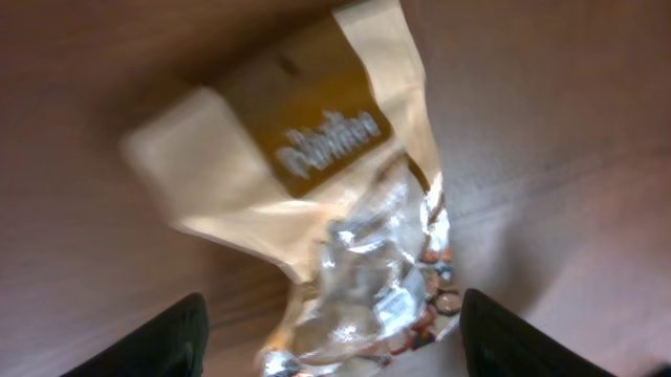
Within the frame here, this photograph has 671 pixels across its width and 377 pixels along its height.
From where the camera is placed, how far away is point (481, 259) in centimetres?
28.1

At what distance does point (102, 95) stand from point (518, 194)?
290 mm

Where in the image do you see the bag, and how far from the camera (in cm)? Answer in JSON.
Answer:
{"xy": [314, 157], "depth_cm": 16.4}

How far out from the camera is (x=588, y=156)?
0.290m

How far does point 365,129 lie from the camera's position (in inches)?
7.12

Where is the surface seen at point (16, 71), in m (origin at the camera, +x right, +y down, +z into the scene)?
(-0.147, -0.054, 0.155)

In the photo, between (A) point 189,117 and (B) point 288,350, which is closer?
(A) point 189,117

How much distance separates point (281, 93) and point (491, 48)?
0.514 feet

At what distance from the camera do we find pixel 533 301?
0.318 metres

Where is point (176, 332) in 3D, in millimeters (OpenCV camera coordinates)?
(-37, 33, 77)

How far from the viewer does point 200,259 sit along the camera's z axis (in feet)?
0.675

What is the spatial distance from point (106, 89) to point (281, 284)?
15.0 cm

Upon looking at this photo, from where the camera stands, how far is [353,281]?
19.6cm

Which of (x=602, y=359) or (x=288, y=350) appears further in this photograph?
(x=602, y=359)

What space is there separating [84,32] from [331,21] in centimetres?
12.0

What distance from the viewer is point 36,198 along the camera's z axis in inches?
6.72

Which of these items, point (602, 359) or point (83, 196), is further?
point (602, 359)

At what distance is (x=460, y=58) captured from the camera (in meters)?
0.226
